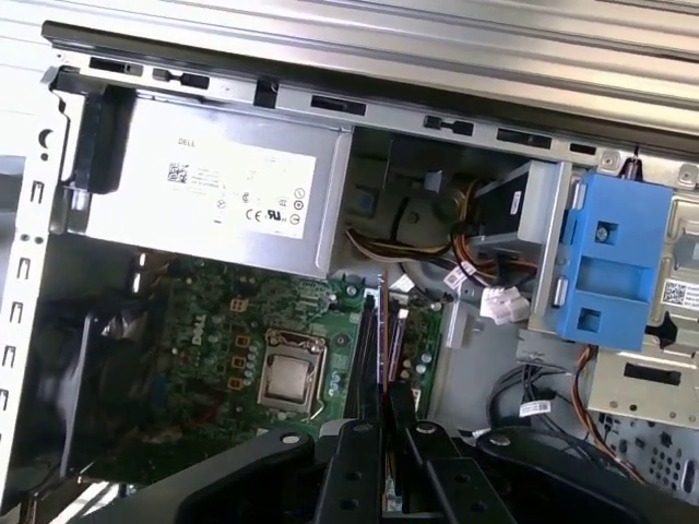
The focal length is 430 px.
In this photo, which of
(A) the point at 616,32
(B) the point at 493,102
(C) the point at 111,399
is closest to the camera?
(B) the point at 493,102

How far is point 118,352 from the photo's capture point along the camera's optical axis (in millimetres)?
265

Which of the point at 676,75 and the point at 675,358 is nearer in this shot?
the point at 675,358

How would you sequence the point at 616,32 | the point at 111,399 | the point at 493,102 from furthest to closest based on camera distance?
the point at 616,32 > the point at 111,399 > the point at 493,102

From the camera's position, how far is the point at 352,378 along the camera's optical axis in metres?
0.362

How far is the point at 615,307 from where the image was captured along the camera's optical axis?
20.8 cm

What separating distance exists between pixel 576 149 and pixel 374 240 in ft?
0.576

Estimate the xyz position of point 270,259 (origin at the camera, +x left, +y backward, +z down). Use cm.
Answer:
(4.1, -22.3, -0.4)

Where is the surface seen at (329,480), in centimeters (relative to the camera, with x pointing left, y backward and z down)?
(0.4, -8.8, 4.4)

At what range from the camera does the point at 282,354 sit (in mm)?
364

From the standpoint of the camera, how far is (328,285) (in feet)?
1.201

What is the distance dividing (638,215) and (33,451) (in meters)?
0.333

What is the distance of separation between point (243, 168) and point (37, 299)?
4.73 inches

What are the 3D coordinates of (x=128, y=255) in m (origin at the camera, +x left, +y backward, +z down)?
(0.155, -0.301, -0.007)

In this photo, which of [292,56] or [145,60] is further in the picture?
[292,56]

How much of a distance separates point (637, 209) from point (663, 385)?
0.092 m

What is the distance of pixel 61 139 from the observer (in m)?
0.208

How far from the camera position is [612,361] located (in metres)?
0.218

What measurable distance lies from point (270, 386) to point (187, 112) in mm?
231

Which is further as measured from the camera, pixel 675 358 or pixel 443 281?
pixel 443 281

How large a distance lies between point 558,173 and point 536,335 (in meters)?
0.149

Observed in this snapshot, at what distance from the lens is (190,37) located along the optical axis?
0.372 meters

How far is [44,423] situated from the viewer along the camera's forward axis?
228 mm
